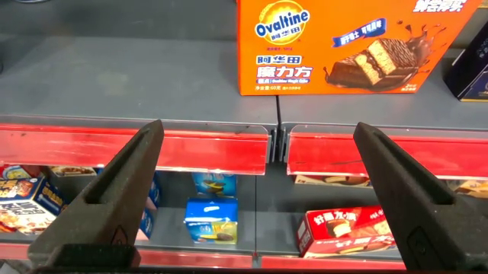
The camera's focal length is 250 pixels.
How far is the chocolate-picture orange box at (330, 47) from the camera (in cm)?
22.7
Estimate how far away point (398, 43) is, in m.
0.222
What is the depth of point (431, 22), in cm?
20.7
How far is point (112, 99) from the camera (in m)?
0.253
